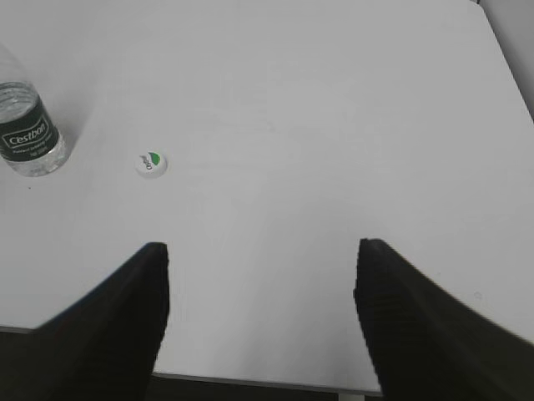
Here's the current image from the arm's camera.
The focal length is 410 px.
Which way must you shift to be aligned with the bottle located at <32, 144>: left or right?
left
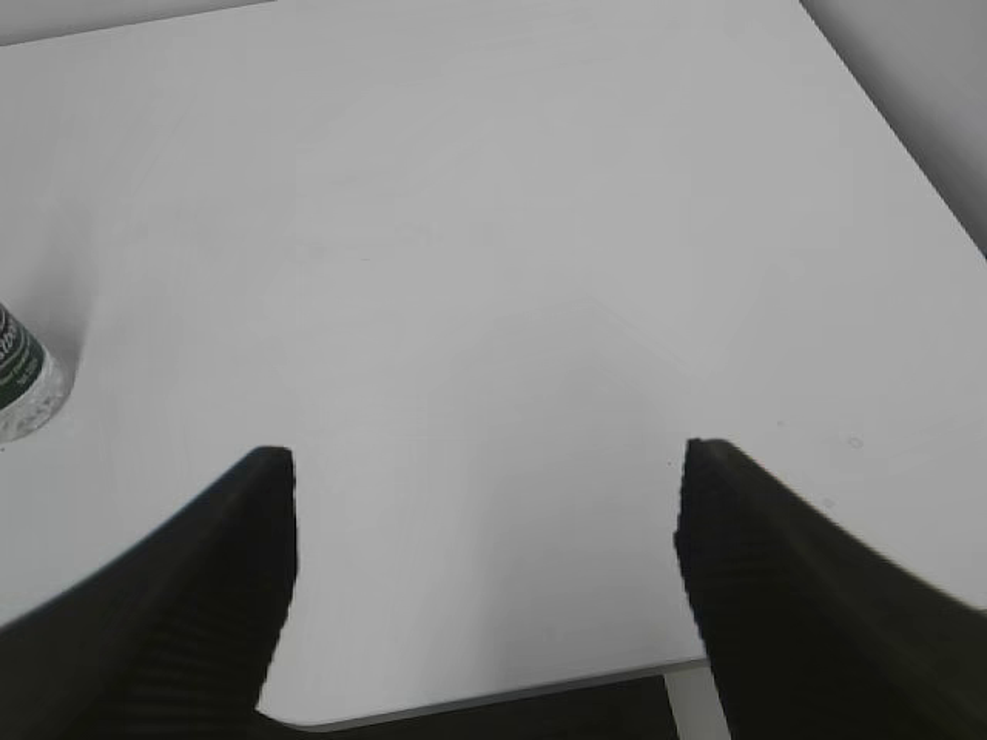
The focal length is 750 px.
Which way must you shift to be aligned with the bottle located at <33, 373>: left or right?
left
